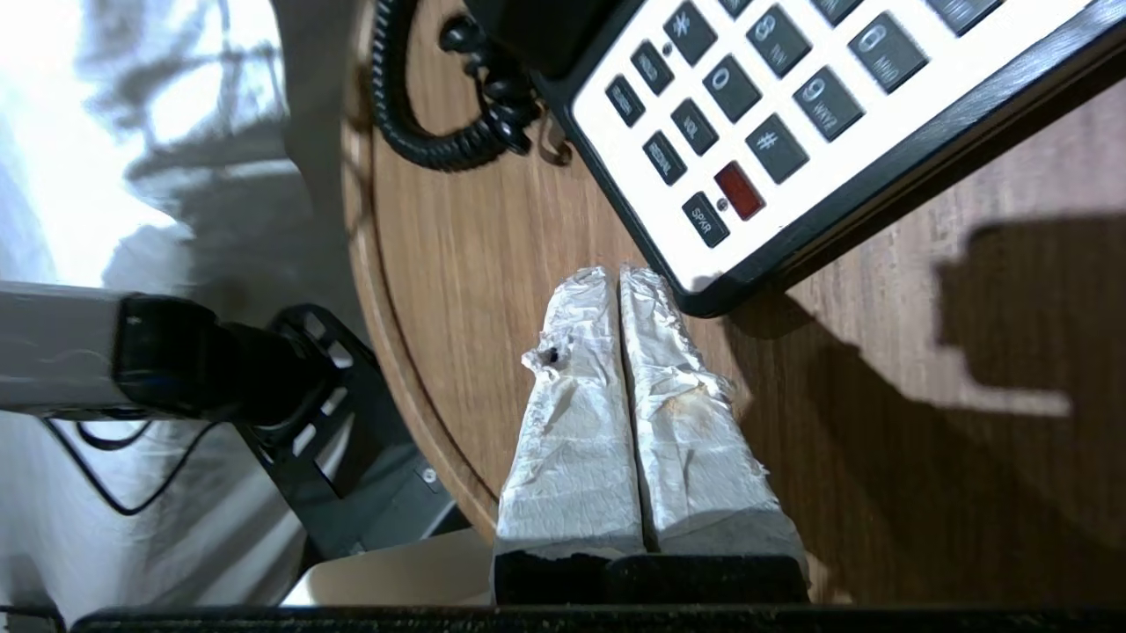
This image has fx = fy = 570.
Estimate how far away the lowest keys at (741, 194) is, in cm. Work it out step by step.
Real size ≈ 1.5 cm
Endpoints: (723, 168), (755, 214)
Size in the image = √((755 - 723)² + (214 - 168)²) = 56 px
Distance from the camera = focal length · real size / size in the image = 570 · 1.5 / 56 = 15.3 cm
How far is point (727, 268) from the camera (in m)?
0.156
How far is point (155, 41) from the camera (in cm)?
38.8
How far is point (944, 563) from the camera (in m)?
0.162
